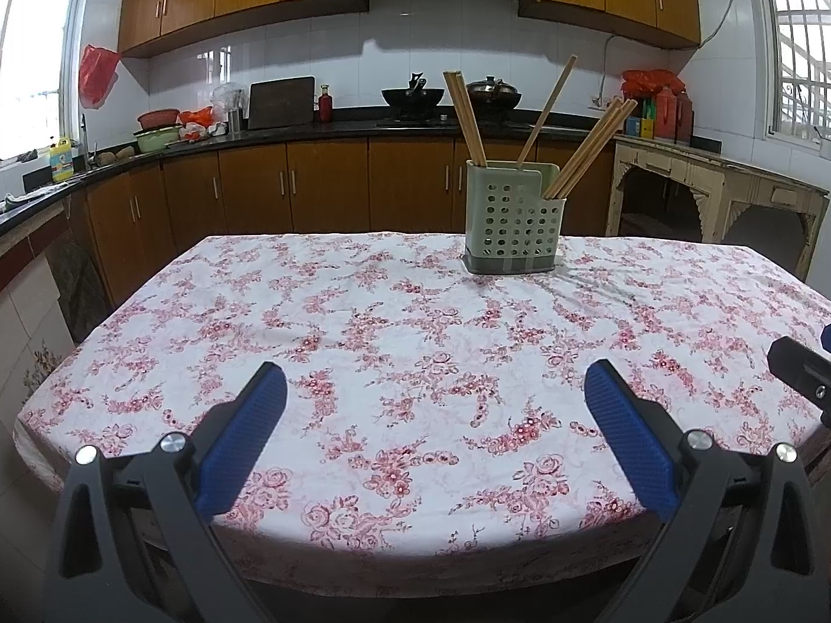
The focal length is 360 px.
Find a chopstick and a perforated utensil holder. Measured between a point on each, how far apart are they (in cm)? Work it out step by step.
Chopstick: at (453, 78), depth ~ 35.9 cm
Perforated utensil holder: at (512, 228), depth ~ 46.3 cm
Offset across the image ~ 17.5 cm
Depth offset = 46.3 - 35.9 = 10.4 cm
Straight-line distance = sqrt(offset across the image**2 + depth offset**2) = sqrt(17.5**2 + 10.4**2) = 20.4 cm
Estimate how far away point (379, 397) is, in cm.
27.3
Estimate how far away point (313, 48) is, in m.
1.786
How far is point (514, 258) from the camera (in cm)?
48.2
